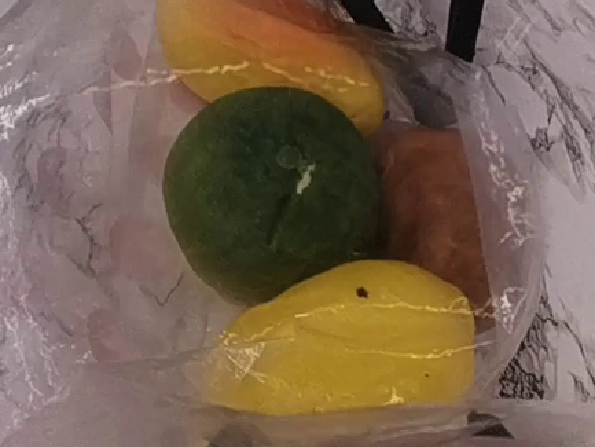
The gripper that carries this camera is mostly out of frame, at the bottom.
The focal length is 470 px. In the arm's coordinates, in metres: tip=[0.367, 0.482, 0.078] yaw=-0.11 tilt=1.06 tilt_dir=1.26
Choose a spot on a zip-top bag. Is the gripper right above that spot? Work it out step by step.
Zip-top bag: pixel (47, 193)
Where the gripper would land: (355, 442)
Error right in the image ≈ -0.105 m
Error up in the image ≈ 0.084 m
Image right, in the arm's axes = (cos(yaw), sin(yaw)) = (cos(-0.11), sin(-0.11)) = (0.994, -0.110)
Image up, in the arm's axes = (-sin(yaw), cos(yaw)) = (0.110, 0.994)
Move = error right × image right + error up × image up = -0.105 × (0.994, -0.110) + 0.084 × (0.110, 0.994) = (-0.095, 0.095) m
Goal = tip + move = (0.367, 0.482) + (-0.095, 0.095) = (0.272, 0.577) m
Length of the move = √((-0.095)² + 0.095²) = 0.134 m
Lined up (within 0.02 m)? 0.134 ≥ 0.02, so no
